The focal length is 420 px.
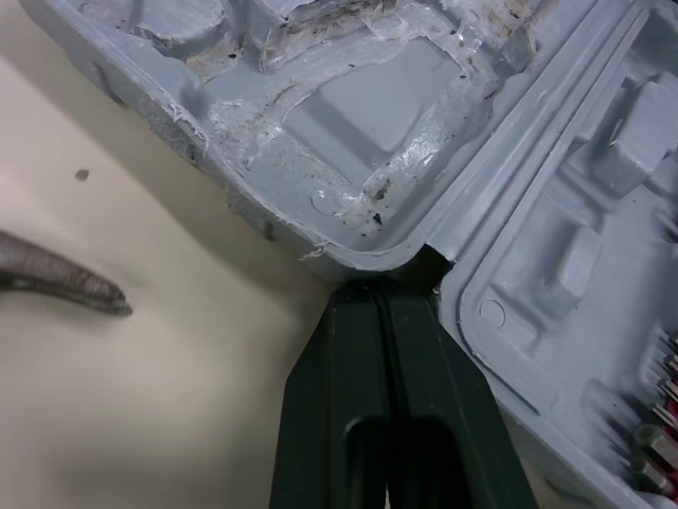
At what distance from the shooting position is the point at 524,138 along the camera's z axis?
0.355 ft

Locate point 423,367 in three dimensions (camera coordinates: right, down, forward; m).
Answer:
(0.013, 0.016, 0.061)

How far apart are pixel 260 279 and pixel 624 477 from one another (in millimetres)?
89

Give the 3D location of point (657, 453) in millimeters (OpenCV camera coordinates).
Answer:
(67, 41, 85)

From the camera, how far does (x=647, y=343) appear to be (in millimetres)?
113

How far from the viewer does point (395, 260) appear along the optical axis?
80 millimetres

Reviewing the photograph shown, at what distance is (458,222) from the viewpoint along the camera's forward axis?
90mm

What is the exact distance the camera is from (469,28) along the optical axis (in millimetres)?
139

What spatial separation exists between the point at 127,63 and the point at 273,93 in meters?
0.036

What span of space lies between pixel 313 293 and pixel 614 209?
0.104 metres

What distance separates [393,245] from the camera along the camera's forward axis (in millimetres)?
86

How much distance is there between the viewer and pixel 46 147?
0.309 feet

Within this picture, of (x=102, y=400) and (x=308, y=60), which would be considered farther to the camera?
(x=308, y=60)

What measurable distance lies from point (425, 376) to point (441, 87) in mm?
98

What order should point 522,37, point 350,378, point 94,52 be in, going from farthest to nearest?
point 522,37, point 94,52, point 350,378

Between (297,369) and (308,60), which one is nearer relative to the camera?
(297,369)

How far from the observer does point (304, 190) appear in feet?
0.332

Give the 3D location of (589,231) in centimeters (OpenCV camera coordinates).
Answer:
(7.1, -0.7, 11.5)

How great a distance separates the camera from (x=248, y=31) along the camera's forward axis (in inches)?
4.16

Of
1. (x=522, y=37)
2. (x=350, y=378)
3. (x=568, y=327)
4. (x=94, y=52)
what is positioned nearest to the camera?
(x=350, y=378)

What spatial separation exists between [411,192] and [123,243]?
0.069 m

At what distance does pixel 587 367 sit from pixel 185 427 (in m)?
0.096

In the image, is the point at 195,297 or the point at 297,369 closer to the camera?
the point at 297,369
